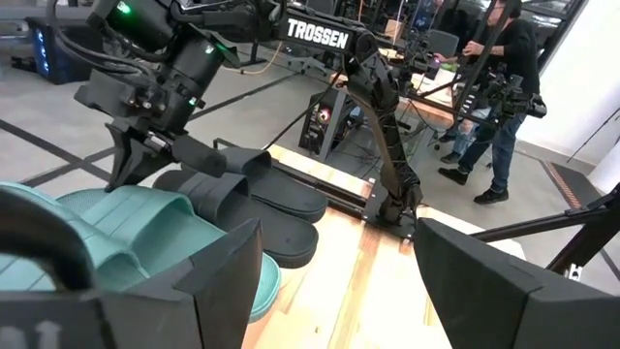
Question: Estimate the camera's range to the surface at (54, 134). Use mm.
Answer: 2100

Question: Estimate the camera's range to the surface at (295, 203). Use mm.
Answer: 466

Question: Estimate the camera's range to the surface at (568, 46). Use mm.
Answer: 3832

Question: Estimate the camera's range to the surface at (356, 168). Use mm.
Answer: 2391

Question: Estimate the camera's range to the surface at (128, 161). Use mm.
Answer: 351

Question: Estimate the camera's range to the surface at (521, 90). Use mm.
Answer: 1795

